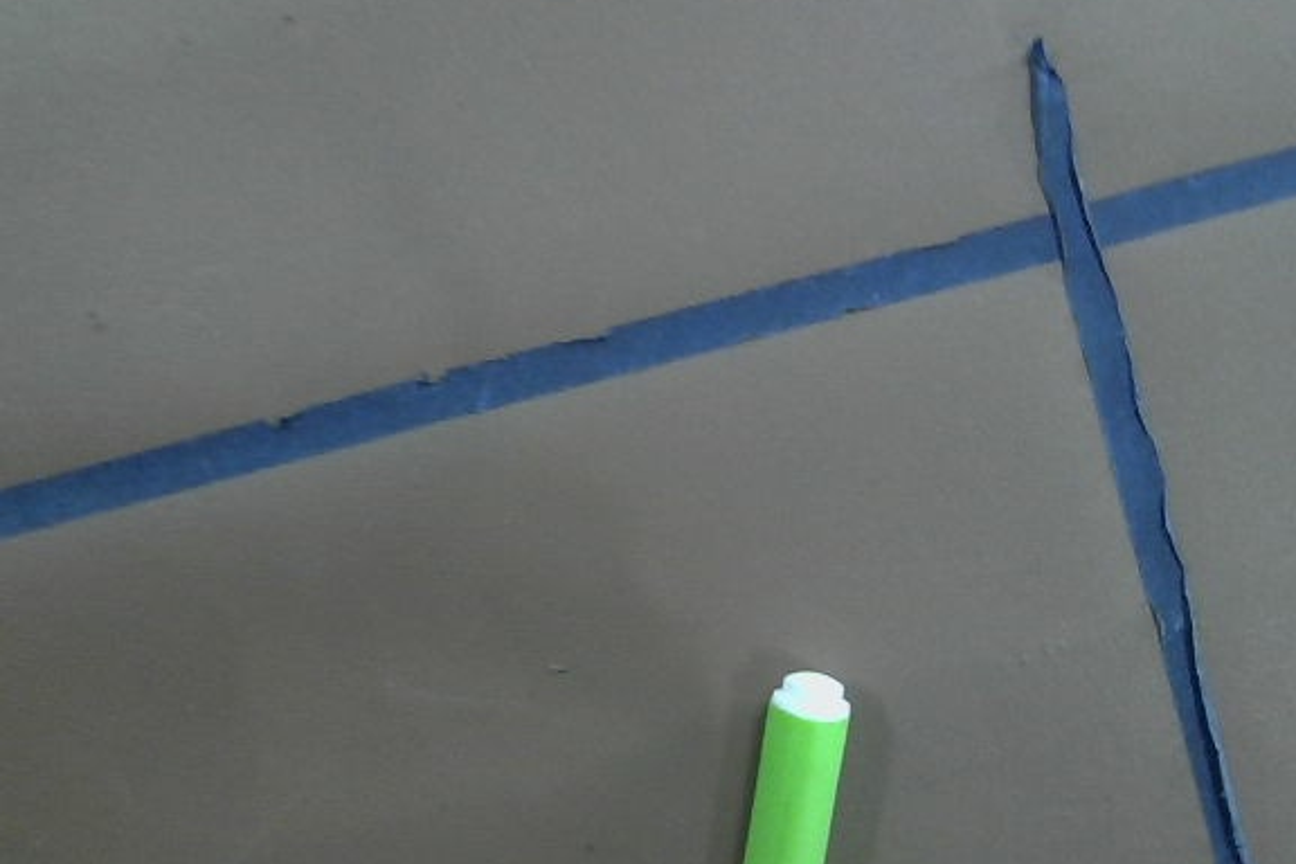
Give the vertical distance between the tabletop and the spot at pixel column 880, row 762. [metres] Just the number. 0.000
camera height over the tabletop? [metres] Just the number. 0.214
